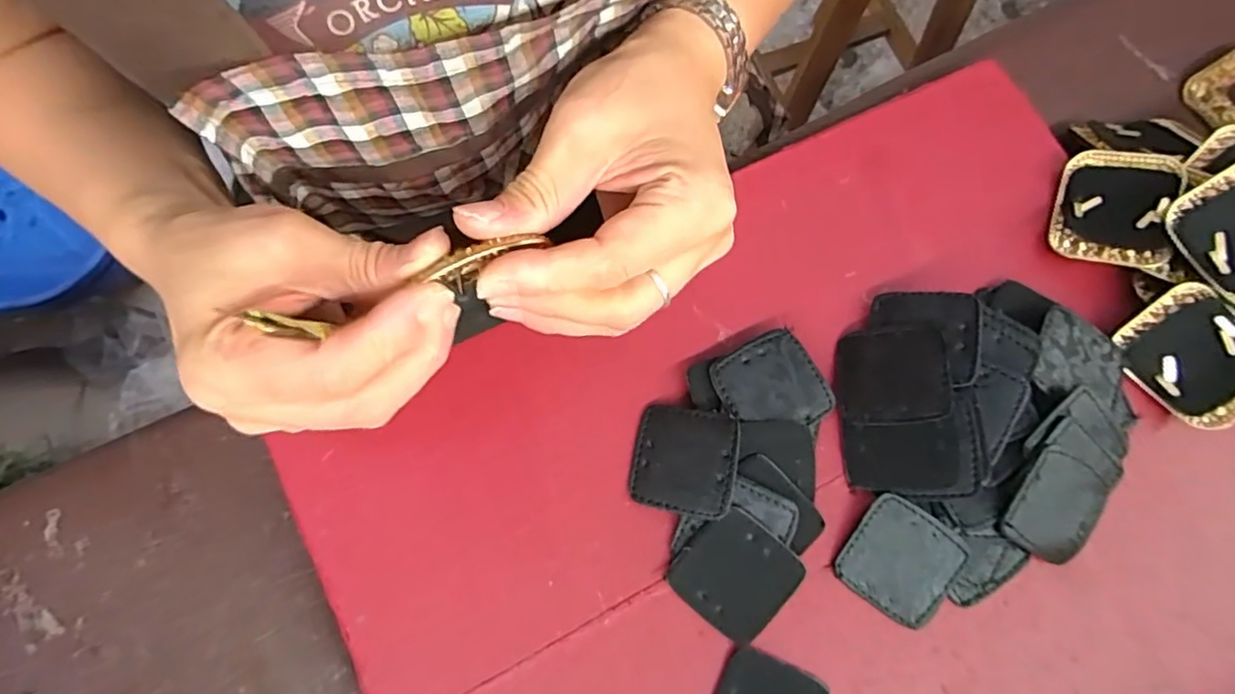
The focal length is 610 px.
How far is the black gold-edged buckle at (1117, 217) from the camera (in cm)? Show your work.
Opposite edges: (1056, 190), (1185, 190)
Real span ~ 6.1 cm
Span in pixels = 1185 - 1056 = 129 px
Distance = focal length * real span / span in pixels = 610 * 6.1 / 129 = 28.8 cm
